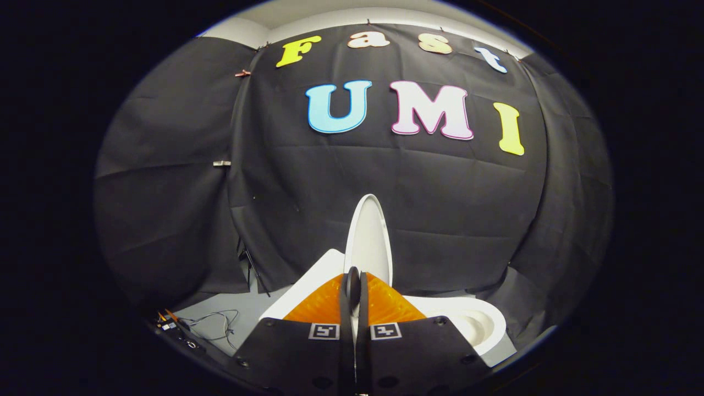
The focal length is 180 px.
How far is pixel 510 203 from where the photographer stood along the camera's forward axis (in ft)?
2.078

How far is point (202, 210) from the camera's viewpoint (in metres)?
0.719

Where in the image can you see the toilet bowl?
[477, 324]

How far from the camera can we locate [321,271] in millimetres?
413

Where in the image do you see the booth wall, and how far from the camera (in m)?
(440,209), 0.703 m

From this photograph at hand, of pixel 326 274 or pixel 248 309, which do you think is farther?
pixel 248 309

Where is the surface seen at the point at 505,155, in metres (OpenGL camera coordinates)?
(0.676, 0.262, -0.584)

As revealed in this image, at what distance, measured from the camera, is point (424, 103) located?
0.612m

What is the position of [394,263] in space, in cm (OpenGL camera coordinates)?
(17.8, -31.7, -81.1)

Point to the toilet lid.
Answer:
(370,236)

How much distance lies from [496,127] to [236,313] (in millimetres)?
1946

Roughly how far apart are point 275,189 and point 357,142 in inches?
19.18

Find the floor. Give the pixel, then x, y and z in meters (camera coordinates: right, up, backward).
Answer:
(247, 313), at (-0.740, -0.835, -0.830)

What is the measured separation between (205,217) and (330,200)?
739mm

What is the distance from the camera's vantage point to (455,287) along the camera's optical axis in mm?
820

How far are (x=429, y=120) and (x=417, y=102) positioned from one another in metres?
0.111

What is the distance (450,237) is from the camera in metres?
0.728

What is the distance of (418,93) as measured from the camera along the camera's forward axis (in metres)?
0.607

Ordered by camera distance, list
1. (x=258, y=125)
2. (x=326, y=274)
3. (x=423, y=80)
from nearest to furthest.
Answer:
(x=326, y=274)
(x=423, y=80)
(x=258, y=125)

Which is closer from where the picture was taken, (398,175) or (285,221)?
(398,175)

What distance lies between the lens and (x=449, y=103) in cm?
59.0
